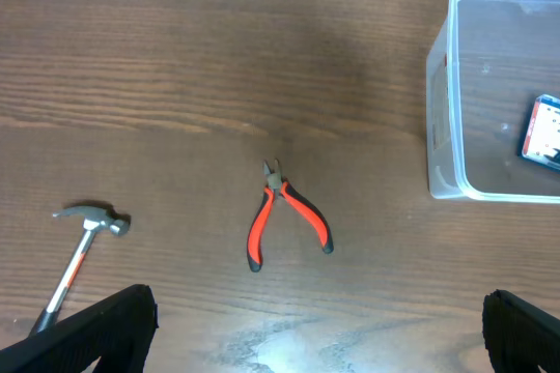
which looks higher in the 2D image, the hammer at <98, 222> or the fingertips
the hammer at <98, 222>
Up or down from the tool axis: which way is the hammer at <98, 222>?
down
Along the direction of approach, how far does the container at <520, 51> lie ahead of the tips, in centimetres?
33.5 centimetres
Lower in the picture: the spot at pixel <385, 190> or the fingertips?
the fingertips
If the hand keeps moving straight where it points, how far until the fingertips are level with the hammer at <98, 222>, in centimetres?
20.0 centimetres
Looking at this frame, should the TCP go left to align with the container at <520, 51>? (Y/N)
N
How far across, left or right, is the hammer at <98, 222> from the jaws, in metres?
0.212 metres to the left
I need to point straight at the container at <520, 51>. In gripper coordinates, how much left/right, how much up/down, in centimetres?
22.5 centimetres to the right and 4.4 centimetres up
